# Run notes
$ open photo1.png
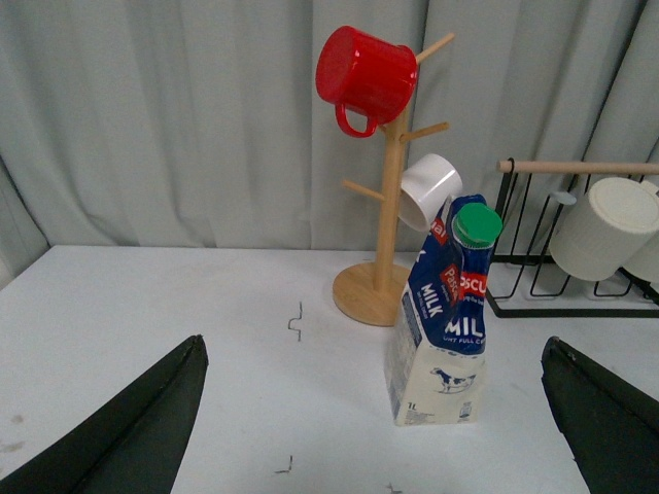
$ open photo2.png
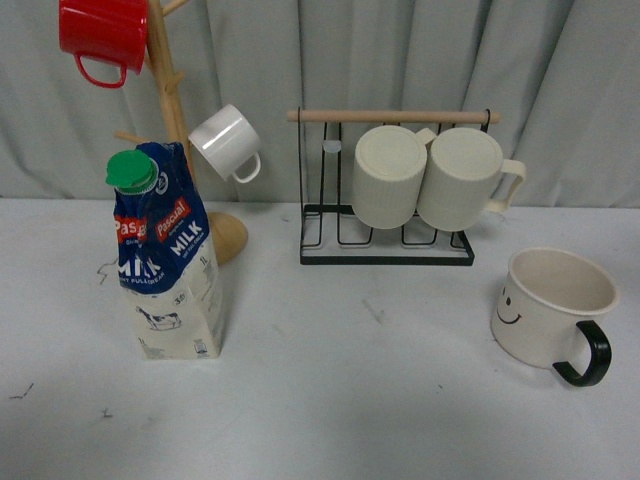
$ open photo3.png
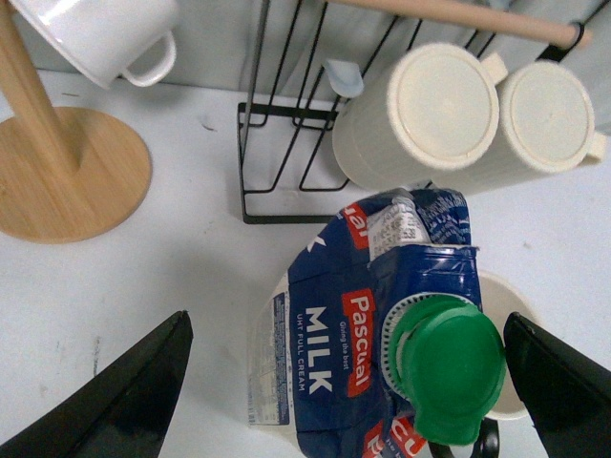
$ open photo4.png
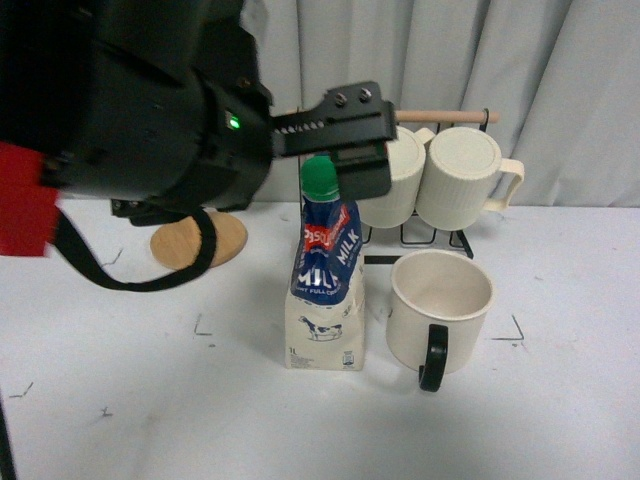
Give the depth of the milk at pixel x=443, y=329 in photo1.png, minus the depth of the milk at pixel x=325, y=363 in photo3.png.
173 millimetres.
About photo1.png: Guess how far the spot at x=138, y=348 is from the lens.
455 millimetres.
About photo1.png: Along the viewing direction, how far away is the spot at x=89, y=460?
62 millimetres.
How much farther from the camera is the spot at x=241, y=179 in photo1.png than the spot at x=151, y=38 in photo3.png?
321 millimetres.
